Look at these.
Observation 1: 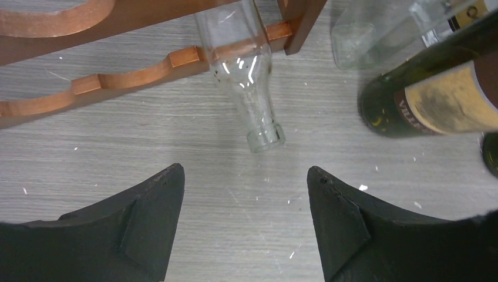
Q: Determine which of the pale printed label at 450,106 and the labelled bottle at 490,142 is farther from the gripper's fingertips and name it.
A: the labelled bottle
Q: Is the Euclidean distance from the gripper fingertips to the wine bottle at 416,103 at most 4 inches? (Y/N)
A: N
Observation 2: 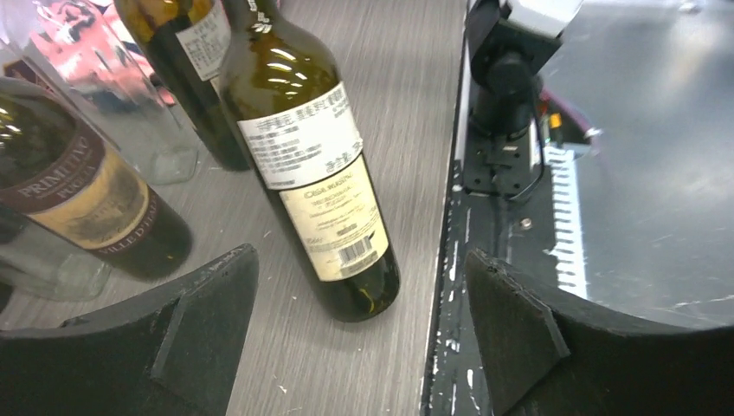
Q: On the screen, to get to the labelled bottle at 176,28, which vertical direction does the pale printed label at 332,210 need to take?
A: up
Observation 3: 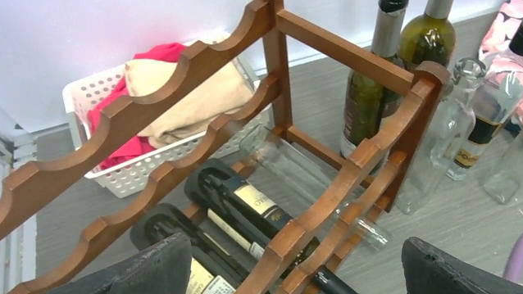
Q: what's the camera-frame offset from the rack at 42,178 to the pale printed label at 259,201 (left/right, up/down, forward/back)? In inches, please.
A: right by 6.4 inches, down by 0.8 inches and forward by 6.9 inches
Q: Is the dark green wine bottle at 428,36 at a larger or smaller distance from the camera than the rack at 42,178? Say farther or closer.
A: farther
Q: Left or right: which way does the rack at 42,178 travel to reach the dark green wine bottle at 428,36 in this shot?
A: right
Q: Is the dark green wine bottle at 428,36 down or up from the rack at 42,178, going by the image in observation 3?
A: up
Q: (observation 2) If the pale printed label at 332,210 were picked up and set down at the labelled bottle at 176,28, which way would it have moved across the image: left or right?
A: left
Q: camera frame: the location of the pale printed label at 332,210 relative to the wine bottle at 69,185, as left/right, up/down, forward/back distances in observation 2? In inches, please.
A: right by 6.9 inches, down by 0.6 inches and back by 0.4 inches
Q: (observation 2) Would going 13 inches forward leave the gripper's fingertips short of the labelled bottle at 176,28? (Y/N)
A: N
